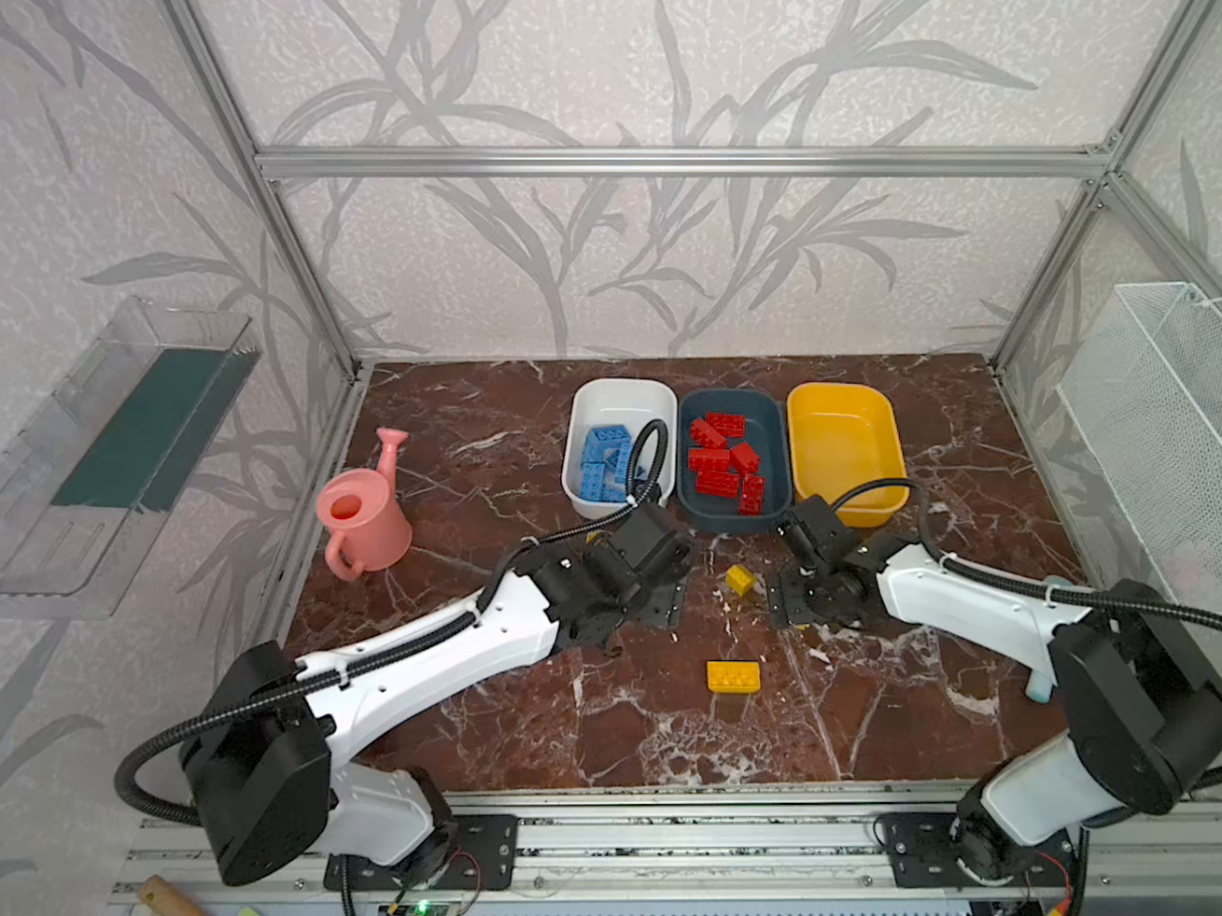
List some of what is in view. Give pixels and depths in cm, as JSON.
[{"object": "small red lego brick", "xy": [744, 458], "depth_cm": 106.1}, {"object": "green trowel wooden handle", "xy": [181, 911], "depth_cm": 70.2}]
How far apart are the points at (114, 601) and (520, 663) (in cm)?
36.3
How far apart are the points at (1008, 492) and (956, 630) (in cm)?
56.9
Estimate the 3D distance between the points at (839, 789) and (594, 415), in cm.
62.7
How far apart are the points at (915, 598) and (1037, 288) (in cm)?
75.9
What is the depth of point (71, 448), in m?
0.682
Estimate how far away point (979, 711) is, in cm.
85.0
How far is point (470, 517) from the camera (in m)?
1.035
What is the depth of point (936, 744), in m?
0.829
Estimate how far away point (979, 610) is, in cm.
54.6
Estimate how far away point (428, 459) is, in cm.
110.2
